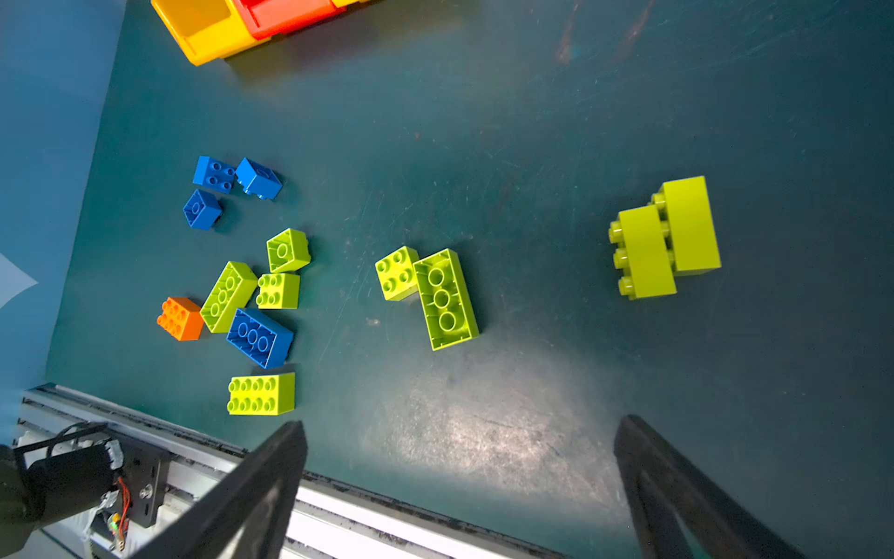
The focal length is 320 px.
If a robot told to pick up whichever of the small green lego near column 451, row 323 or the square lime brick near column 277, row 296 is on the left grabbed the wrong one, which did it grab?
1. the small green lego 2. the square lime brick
1
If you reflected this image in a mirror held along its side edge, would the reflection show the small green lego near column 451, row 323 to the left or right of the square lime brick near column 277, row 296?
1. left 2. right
1
